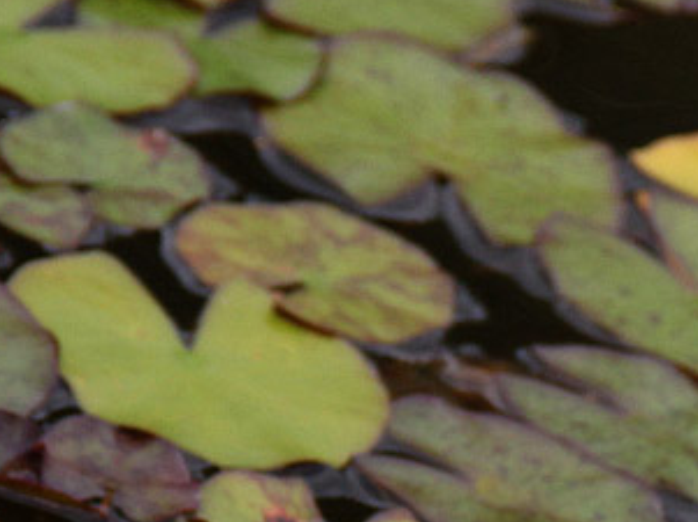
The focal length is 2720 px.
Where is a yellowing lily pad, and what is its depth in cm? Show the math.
Pixel: (207, 381)
Edges: (12, 288), (379, 432)
Size in pixels = √((379 − 12)² + (432 − 288)²) = 394 px
True size ≈ 9.3 cm
Depth = focal length × true size ÷ size in pixels = 2720 × 9.3 ÷ 394 = 64.2 cm
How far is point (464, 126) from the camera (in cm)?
73.0
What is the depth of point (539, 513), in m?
0.624
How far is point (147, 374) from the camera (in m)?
0.636
